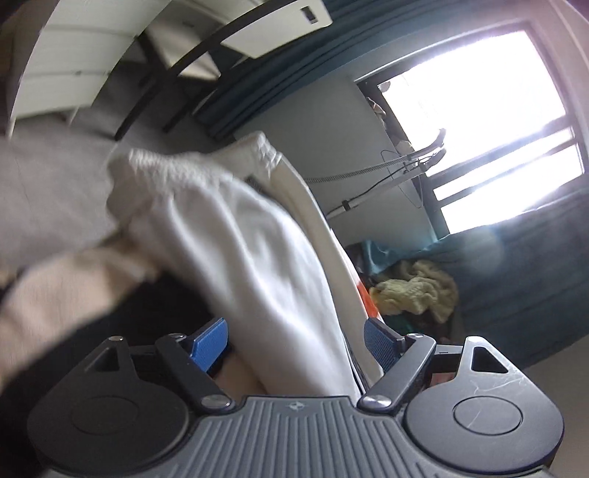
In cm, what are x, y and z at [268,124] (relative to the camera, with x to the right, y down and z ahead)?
(-20.0, -84.6, 160.3)

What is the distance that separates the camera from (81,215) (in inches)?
28.32

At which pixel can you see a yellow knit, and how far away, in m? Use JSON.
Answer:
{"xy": [416, 291], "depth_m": 1.339}

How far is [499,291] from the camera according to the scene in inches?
59.77

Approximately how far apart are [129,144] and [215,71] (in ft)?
1.727

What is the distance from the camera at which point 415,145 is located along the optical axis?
157.0cm

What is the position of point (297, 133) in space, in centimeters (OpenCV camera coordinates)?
(-1.1, -76.5, 158.1)

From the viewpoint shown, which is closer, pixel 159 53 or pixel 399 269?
pixel 159 53

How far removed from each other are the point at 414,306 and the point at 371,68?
140.6 cm

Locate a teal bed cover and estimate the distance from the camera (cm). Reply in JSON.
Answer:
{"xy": [523, 257], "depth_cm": 137.8}

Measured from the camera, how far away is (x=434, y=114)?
144.8 centimetres

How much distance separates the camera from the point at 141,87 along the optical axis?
3.705 ft

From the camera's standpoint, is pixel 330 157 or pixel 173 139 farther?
pixel 330 157

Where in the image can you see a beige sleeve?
[55,294]

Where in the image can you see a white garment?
(236,250)

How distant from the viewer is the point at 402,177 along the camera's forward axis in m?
1.431

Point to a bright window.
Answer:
(479, 110)

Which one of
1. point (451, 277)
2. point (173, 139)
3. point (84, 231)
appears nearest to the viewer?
point (84, 231)

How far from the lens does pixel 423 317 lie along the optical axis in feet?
4.448

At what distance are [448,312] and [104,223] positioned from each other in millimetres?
1777

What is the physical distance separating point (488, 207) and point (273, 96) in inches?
62.68

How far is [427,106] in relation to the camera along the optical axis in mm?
1439
